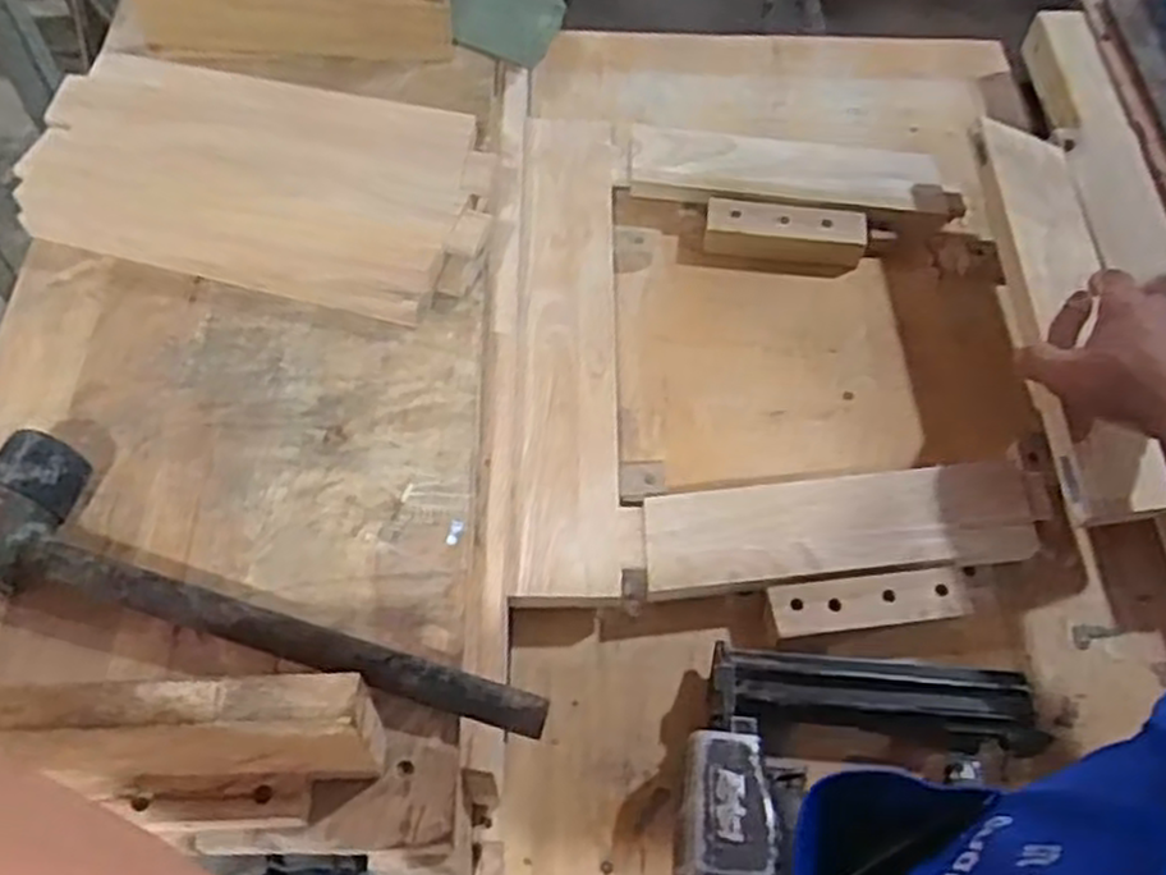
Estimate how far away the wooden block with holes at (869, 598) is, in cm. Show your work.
Opposite edges: (770, 614), (969, 592)
True size ~ 13.9 cm
Apparent size = sqrt((969 - 770)**2 + (614 - 592)**2) = 200 px
Focal length ~ 970 px
Depth = focal length * true size / apparent size = 970 * 13.9 / 200 = 67.4 cm
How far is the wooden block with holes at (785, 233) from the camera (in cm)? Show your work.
Opposite edges: (704, 225), (867, 243)
True size ~ 14.6 cm
Apparent size = sqrt((867 - 704)**2 + (243 - 225)**2) = 164 px
Depth = focal length * true size / apparent size = 970 * 14.6 / 164 = 86.4 cm
